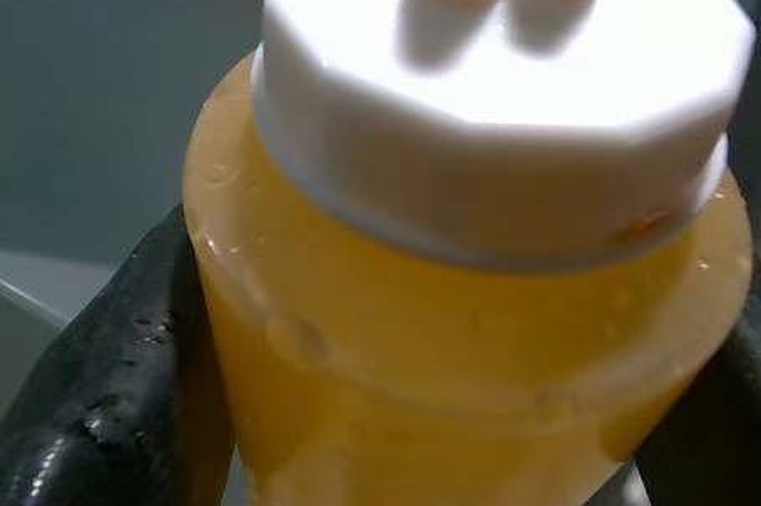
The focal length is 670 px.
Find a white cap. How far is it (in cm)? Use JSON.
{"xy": [372, 52], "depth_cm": 5.4}
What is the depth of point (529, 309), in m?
0.057
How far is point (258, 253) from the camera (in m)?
0.058
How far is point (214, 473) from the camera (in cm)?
7.1
